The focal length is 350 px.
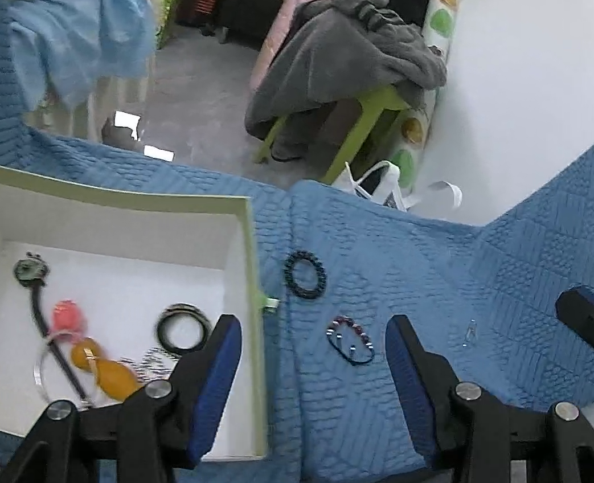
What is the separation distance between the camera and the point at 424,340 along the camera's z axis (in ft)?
1.27

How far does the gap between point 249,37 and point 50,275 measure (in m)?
1.56

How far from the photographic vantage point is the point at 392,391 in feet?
1.07

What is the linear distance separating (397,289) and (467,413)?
1.161 feet

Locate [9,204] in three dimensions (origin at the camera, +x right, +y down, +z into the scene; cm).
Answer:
(-23.5, -2.8, 21.4)

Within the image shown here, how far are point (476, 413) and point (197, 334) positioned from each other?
0.830 ft

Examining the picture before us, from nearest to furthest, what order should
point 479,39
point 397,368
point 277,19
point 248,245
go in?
point 397,368, point 248,245, point 479,39, point 277,19

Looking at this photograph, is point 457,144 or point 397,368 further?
point 457,144

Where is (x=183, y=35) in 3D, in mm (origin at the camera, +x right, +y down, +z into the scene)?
(-520, -922, 1324)

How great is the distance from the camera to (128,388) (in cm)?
22.2

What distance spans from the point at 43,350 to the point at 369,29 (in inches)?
31.40

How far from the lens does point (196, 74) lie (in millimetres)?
1186

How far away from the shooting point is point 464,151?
2.562ft

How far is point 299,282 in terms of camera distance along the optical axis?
0.35m

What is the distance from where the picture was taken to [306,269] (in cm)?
36.5

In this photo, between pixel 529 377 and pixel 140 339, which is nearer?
pixel 140 339

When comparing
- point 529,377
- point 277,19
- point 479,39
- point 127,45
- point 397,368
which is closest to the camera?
point 397,368

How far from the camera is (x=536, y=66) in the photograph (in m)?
0.59

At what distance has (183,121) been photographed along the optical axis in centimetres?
101.7

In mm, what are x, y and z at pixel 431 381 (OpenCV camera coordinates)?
(35, 37, 81)

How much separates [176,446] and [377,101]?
77.5cm

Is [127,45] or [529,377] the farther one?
[127,45]

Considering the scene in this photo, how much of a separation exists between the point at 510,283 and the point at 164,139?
938mm
